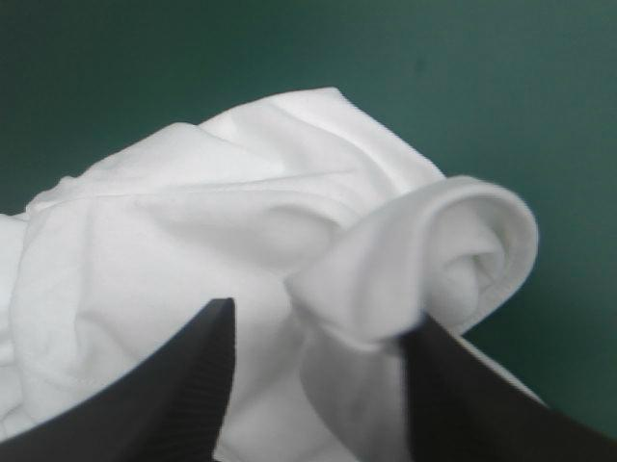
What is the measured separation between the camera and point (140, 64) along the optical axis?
0.200 meters

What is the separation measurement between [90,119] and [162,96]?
1.50 inches

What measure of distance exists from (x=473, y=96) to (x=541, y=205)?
40 mm

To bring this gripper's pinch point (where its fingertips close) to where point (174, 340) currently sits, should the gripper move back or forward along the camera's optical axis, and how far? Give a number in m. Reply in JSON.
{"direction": "back", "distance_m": 0.027}

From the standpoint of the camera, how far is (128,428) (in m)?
0.066

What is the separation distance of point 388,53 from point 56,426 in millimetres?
141

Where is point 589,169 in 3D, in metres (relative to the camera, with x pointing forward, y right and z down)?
(0.142, 0.083, -0.012)

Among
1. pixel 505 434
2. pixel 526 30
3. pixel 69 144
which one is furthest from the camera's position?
pixel 69 144

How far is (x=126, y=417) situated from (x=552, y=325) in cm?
12.7

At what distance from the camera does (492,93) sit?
0.495 feet

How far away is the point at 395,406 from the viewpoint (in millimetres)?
108

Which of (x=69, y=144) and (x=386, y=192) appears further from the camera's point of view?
(x=69, y=144)

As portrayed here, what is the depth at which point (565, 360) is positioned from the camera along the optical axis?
14.6cm

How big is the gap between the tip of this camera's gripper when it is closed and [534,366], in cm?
7.5

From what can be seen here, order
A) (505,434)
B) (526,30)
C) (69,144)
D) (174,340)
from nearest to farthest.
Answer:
(505,434)
(174,340)
(526,30)
(69,144)

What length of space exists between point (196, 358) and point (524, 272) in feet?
0.346

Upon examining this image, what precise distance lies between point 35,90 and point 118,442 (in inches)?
8.01

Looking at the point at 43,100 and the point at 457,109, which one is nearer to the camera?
the point at 457,109

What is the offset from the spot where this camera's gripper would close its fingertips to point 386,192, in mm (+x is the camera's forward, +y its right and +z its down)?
(26, 23, -37)

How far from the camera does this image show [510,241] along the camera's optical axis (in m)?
0.143

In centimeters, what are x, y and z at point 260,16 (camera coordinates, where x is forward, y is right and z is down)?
(18.0, -1.8, -7.2)

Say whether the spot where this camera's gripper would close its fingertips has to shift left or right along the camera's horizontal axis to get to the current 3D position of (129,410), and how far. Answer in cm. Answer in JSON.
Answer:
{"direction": "left", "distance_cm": 2.8}

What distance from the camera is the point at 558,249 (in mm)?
146

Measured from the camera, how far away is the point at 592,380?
14.3cm

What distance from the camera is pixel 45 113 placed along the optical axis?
0.217 meters

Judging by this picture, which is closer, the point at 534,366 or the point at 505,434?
the point at 505,434

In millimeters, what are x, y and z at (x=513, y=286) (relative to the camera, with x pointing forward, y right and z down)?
(147, 63, 24)
